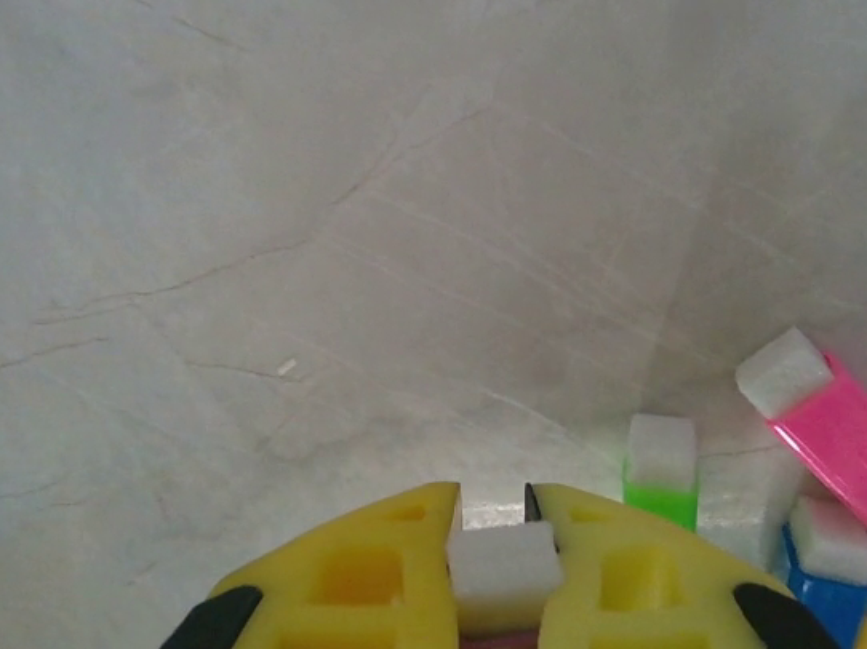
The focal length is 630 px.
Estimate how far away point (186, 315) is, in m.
0.12
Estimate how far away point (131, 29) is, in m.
0.11
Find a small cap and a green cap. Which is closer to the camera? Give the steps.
Small cap: pixel (501, 566), depth: about 6.8 cm
Green cap: pixel (661, 483), depth: about 9.5 cm
Compare the depths: 6.8 < 9.5
Closer to the camera: small cap
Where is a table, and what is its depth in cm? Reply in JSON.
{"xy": [301, 135], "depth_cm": 10.7}
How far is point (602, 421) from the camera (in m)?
0.11
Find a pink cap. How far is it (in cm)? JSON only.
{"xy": [864, 457], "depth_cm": 8.6}
